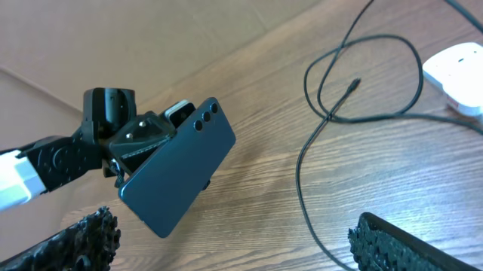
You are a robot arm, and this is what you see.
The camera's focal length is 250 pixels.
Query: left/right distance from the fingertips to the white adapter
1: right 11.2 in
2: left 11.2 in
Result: 1: right 11.2 in
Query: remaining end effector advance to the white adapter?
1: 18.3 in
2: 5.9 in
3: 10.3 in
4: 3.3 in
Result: 3: 10.3 in
